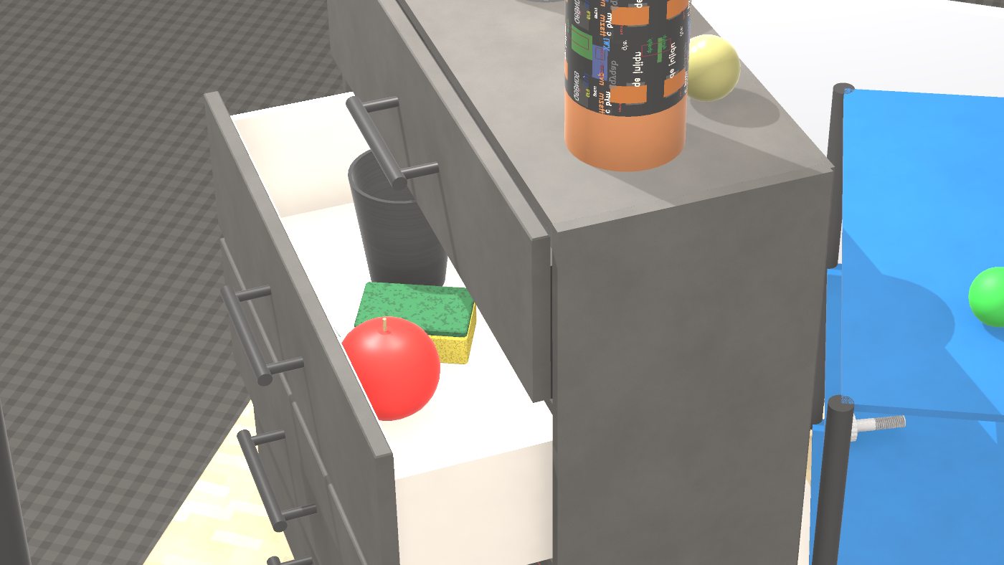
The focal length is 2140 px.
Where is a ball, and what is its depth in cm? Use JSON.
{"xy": [711, 68], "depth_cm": 134.7}
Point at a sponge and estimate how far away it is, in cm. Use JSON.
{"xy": [427, 312], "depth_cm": 160.4}
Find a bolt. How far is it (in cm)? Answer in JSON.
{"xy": [875, 424], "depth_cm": 168.5}
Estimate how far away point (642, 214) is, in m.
1.276
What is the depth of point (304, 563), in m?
1.745
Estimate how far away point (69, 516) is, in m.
2.823
